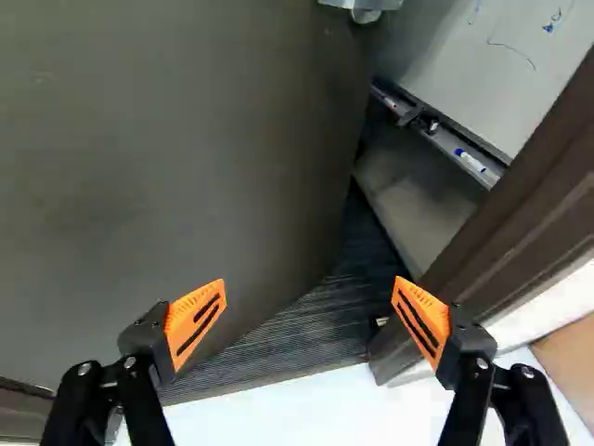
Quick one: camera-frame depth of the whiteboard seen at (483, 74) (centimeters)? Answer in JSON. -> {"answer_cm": 62.6}
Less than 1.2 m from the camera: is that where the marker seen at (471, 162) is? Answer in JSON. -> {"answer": true}
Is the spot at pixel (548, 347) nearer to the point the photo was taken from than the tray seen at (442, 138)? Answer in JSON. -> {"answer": false}
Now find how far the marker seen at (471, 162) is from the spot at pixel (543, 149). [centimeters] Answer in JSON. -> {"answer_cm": 45.6}
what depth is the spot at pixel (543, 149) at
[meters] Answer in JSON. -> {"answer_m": 0.265}
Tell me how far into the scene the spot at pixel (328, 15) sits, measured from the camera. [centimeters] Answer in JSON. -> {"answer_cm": 37.1}
